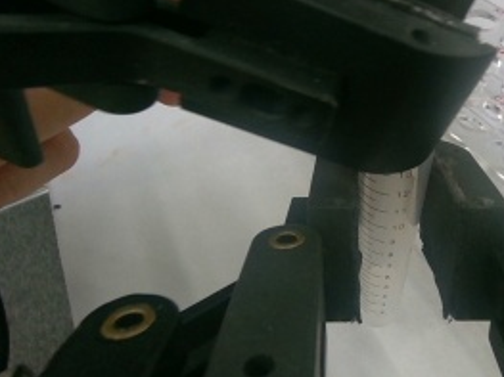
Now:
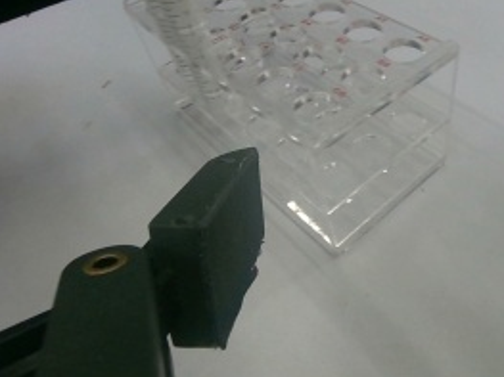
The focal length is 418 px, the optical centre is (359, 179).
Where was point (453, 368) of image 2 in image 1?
out of view
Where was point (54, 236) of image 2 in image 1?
[194, 218]
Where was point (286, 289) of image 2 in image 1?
[431, 325]
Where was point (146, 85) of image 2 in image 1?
hidden
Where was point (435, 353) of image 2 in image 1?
out of view
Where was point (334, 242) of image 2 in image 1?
hidden
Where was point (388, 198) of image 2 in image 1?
out of view
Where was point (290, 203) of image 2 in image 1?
hidden
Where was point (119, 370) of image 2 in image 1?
on the gripper
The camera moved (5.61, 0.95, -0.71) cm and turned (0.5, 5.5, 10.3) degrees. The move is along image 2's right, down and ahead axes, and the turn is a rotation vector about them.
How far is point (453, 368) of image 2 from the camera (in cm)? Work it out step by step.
Same point in image 1: out of view, so can't triangulate
Depth by eye: about 15.9 cm
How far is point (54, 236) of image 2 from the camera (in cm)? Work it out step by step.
Same point in image 1: (194, 218)
Lens distortion: small
With the camera's turn undone = (194, 218) rotated by (-0.5, -5.5, -10.3) degrees = (156, 257)
Shift in x = 156 - 54 = 102 px
Pixels from centre = 156 - 359 = -203 px
Depth = (focal length * move right - pixels from centre * move ahead) / shift = (418 * 5.61 - (-203) * (-0.71)) / 102 = (2344.98 - 144.13) / 102 = 2200.85 / 102 = 21.6 cm
